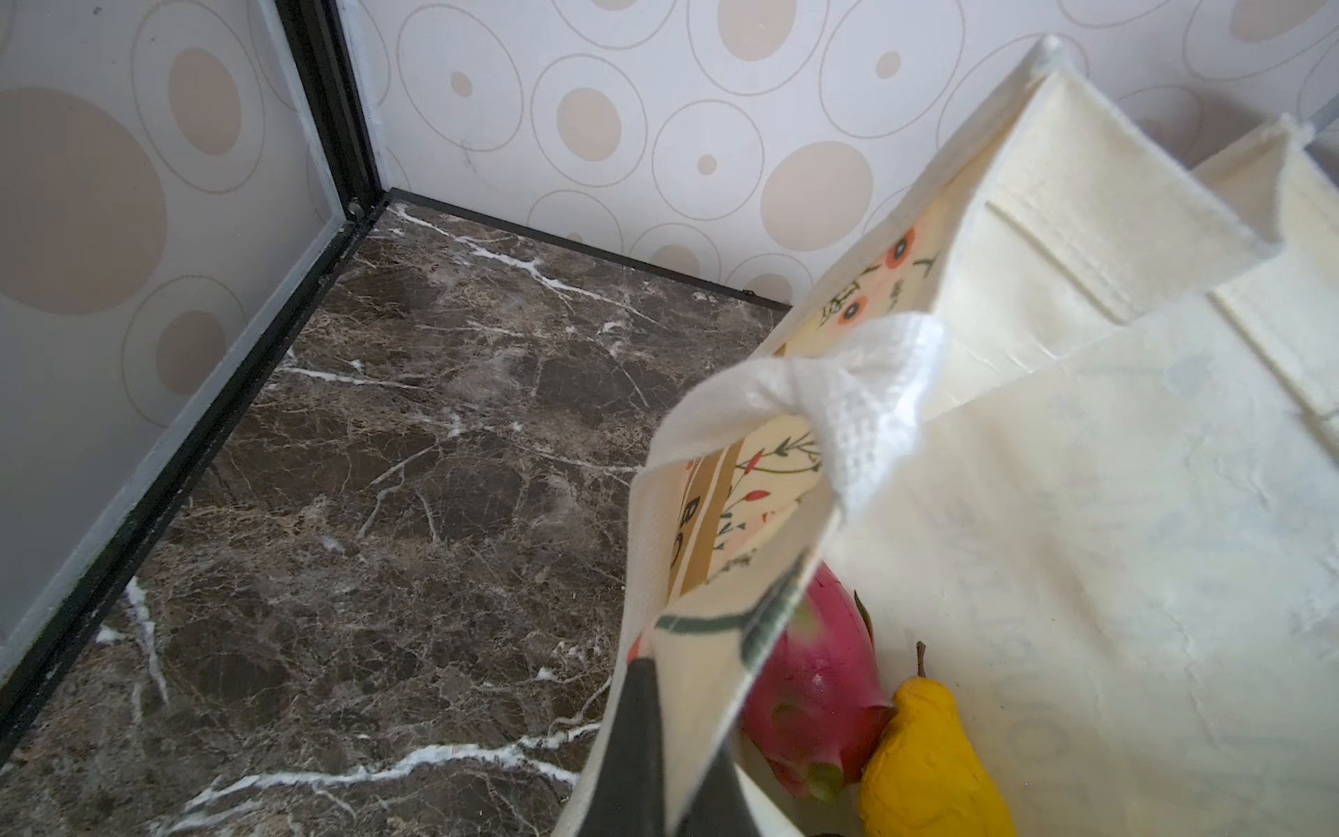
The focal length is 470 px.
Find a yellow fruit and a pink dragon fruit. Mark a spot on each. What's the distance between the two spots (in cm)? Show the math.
Yellow fruit: at (927, 789), depth ≈ 21.6 cm
Pink dragon fruit: at (816, 713), depth ≈ 23.2 cm
Difference in the image plane ≈ 5.2 cm
Depth difference = 23.2 - 21.6 = 1.6 cm
Total distance = √(difference in the image plane² + depth difference²) = √(5.2² + 1.6²) = 5.4 cm
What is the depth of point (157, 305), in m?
0.306
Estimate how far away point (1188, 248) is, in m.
0.110
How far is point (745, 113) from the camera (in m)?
0.404
